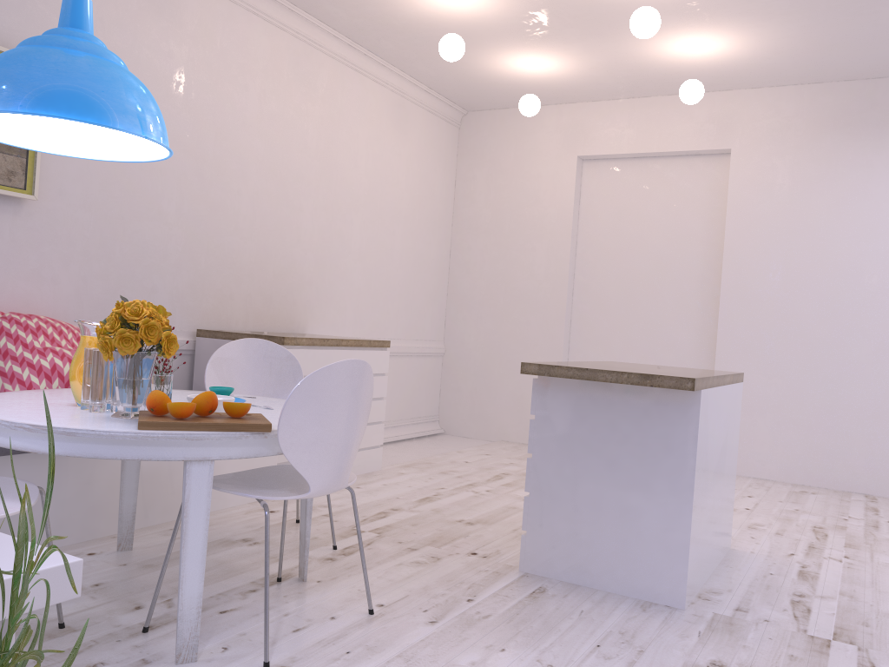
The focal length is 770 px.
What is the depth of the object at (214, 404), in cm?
244.5
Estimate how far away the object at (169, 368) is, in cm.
252.0
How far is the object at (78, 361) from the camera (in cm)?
239.8
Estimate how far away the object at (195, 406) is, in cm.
215.2
